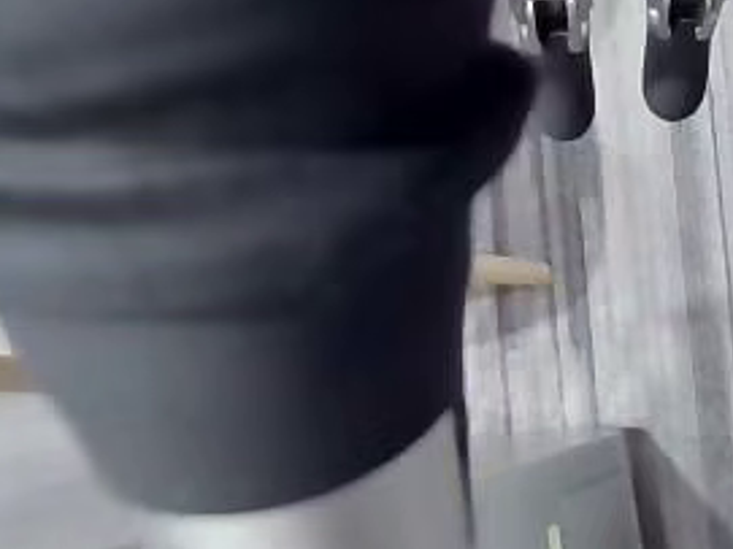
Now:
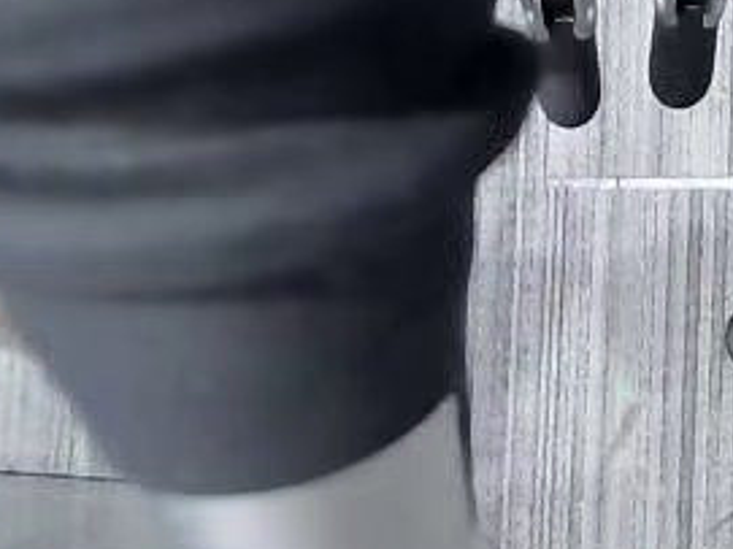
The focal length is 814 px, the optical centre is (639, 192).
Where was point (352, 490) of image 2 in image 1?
on the gripper
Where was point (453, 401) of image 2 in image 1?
on the gripper
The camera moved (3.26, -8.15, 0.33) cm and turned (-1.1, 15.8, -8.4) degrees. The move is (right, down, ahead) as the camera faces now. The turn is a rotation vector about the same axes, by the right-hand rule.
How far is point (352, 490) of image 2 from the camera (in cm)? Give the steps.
In image 1: it moves with the camera, so can't triangulate
Estimated depth: about 6.0 cm
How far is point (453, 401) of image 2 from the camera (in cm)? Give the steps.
In image 1: it moves with the camera, so can't triangulate
Estimated depth: about 6.8 cm
